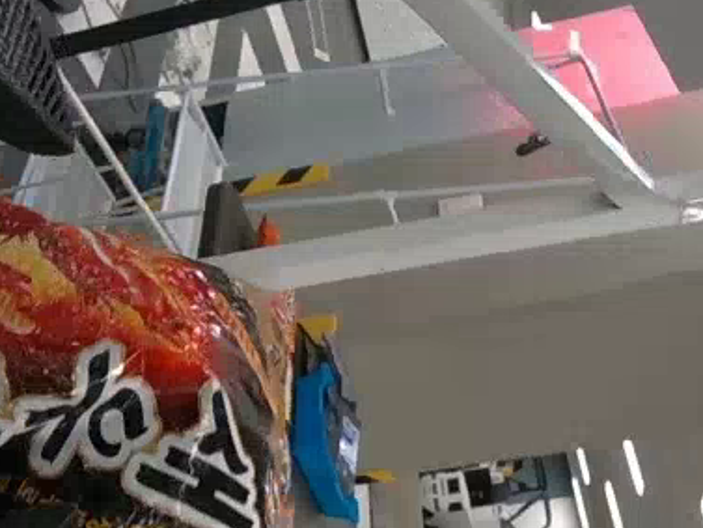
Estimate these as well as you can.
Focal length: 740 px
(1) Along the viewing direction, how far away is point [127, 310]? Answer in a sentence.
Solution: It's about 0.21 m away.
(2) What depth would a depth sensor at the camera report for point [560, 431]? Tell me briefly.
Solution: Somewhere near 2.13 m.
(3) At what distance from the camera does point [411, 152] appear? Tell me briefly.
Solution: Close to 2.11 m.
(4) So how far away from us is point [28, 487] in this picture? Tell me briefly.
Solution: 0.20 m from the camera.
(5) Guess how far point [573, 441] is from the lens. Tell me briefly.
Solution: Roughly 2.17 m.
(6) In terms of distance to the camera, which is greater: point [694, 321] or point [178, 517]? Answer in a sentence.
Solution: Point [694, 321] is further away.
